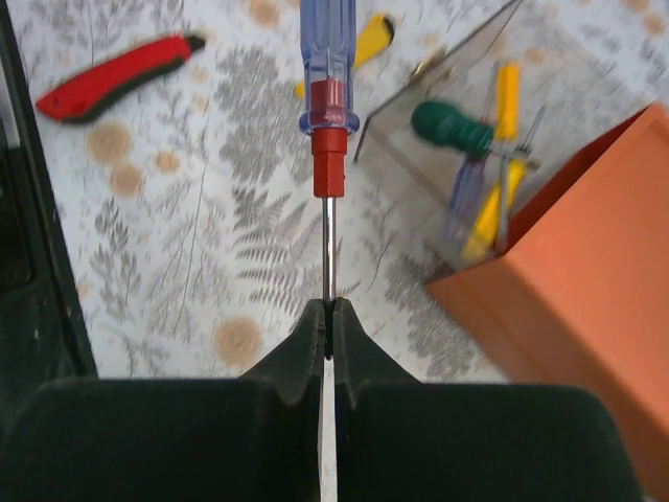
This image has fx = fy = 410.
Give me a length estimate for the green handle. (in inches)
2.3
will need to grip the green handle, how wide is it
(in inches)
1.0
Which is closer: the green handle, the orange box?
orange box
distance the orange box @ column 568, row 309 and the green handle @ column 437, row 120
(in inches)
6.0
